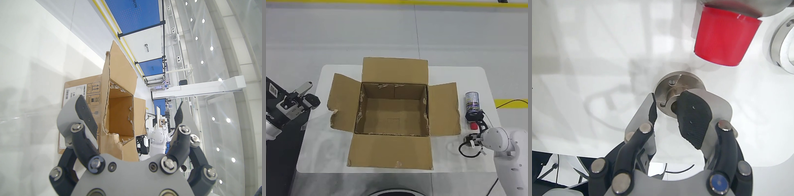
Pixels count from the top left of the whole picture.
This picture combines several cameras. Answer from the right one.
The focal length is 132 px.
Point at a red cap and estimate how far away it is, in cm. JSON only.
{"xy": [725, 36], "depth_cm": 7.1}
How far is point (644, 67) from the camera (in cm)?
13.7
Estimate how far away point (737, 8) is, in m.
0.06
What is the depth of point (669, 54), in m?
0.13
